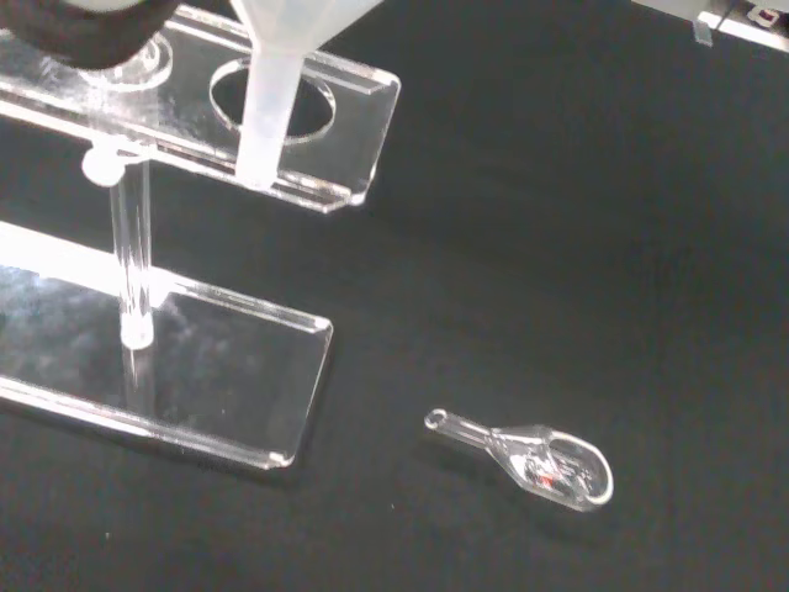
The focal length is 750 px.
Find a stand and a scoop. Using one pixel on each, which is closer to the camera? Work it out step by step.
Stand: at (359, 111), depth: about 28.9 cm
Scoop: at (530, 450), depth: about 41.7 cm
Compare the depths: 28.9 < 41.7
Closer: stand
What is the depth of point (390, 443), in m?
0.416
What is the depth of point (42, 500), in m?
0.355
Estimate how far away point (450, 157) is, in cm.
58.1
